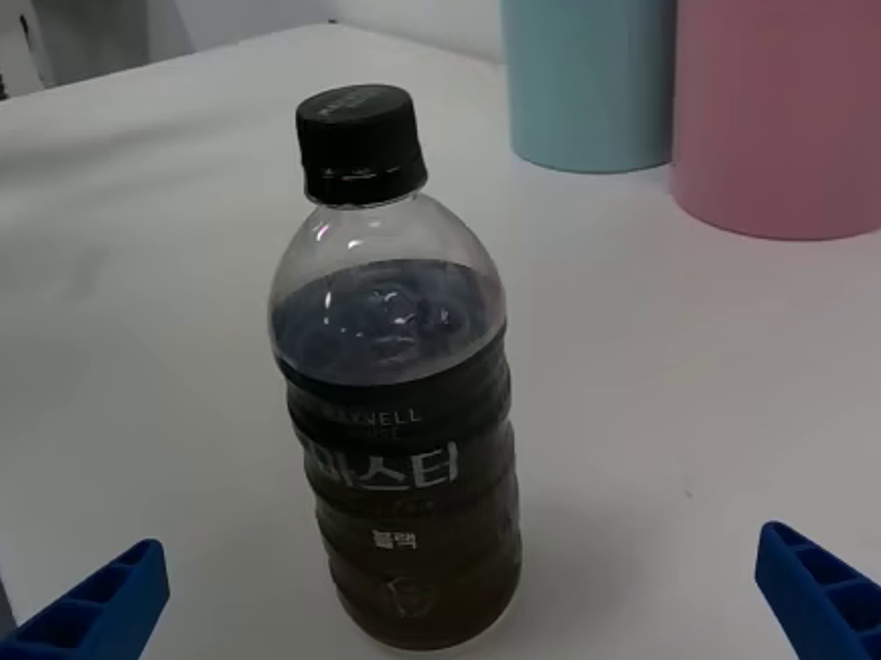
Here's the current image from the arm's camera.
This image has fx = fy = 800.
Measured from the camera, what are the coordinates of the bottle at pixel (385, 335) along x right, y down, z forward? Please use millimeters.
[-18, 1, 202]
